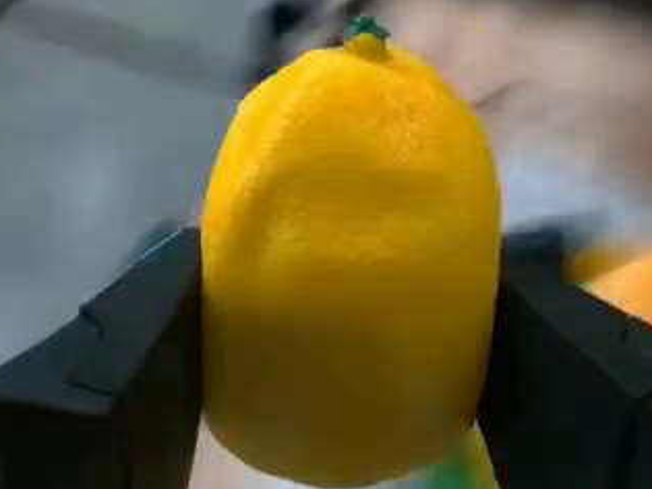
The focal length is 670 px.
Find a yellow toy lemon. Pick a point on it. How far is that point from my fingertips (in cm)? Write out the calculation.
Where the fingertips would meet: pixel (343, 263), depth ≈ 11.0 cm
Yellow toy lemon: pixel (352, 266), depth ≈ 7.9 cm
Forward = object depth - fingertip depth = 7.9 - 11.0 = -3.1 cm
Right of the fingertips ≈ -0.2 cm
Down from the fingertips ≈ -0.5 cm
Straight-line distance = √(forward² + right² + down²) = √((-3.1)² + (-0.2)² + (-0.5)²) = 3.1 cm
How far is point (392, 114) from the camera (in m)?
0.083
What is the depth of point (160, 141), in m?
1.714
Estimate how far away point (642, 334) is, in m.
0.070
